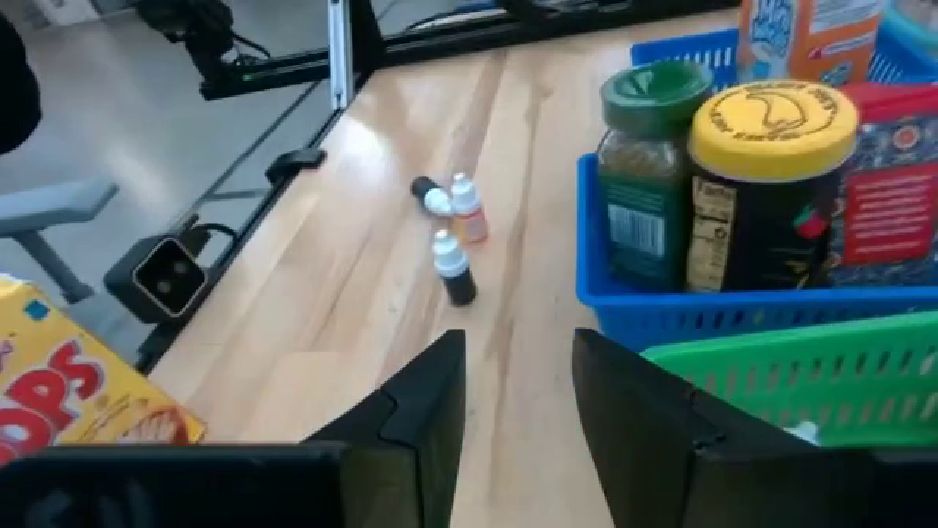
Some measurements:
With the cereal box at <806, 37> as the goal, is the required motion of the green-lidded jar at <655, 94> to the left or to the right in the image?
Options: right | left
right
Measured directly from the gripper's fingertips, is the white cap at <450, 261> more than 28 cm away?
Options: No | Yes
No
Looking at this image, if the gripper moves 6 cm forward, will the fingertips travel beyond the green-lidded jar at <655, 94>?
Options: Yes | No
No
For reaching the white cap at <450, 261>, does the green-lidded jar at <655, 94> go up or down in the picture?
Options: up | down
down
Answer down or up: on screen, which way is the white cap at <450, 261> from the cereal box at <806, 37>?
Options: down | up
down
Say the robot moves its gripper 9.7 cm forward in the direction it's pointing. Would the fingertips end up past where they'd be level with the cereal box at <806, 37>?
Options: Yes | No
No
